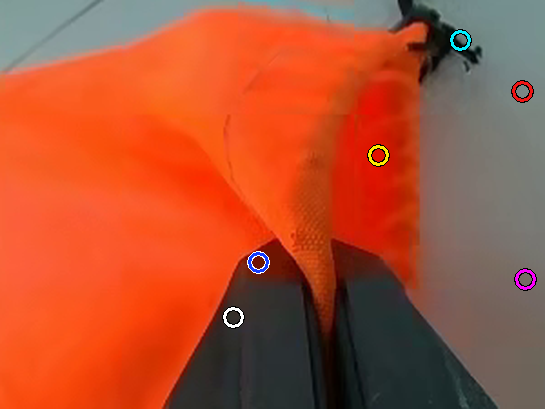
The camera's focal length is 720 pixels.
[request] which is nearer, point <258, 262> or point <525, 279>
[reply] point <258, 262>
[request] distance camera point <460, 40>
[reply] 0.196 m
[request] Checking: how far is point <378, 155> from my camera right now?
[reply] 0.141 m
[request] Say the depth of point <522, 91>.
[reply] 0.178 m
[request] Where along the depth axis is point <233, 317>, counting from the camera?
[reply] 0.076 m
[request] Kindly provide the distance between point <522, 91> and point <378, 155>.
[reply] 0.058 m
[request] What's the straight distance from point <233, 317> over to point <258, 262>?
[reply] 0.009 m
